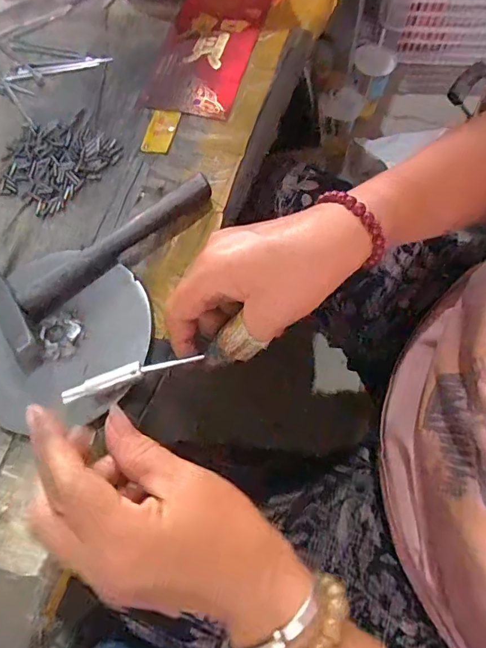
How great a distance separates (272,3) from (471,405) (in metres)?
0.396

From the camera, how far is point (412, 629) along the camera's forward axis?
0.389 metres

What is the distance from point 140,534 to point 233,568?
5.2 cm

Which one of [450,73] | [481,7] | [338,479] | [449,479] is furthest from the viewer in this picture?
[450,73]

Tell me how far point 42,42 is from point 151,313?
315 mm

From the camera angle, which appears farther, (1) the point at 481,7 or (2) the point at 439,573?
(1) the point at 481,7

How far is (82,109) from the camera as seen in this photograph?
38.7 centimetres

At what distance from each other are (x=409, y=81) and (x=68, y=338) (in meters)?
1.164

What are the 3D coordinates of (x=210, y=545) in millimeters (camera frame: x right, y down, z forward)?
(-16, 111, 247)

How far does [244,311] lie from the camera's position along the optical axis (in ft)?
0.891

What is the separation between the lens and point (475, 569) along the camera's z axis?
0.286 metres

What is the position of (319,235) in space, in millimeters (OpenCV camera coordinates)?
(47, -55, 265)

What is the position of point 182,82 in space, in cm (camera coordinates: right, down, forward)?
(-5.5, -22.1, 38.5)

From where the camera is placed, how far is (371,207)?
26.4 cm

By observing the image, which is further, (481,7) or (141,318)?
(481,7)

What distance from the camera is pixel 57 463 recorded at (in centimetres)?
24.0

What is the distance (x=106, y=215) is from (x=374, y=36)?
108.9 cm

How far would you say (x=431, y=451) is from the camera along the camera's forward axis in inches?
13.41

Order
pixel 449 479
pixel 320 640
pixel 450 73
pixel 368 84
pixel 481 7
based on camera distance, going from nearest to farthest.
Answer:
pixel 320 640, pixel 449 479, pixel 368 84, pixel 481 7, pixel 450 73

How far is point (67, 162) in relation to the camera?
37.0 cm

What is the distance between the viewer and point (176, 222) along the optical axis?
338 millimetres

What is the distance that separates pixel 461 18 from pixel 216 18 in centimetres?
102.0

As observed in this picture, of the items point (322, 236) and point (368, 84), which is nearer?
point (322, 236)
